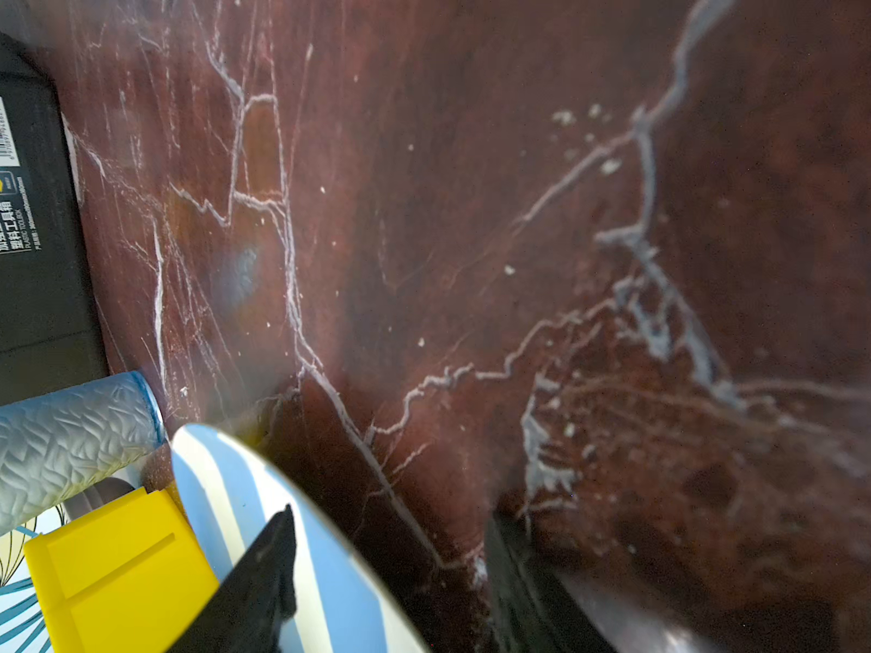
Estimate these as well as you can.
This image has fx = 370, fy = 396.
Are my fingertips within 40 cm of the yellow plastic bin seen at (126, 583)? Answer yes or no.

yes

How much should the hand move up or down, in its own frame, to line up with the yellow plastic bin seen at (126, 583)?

down: 20.4 cm

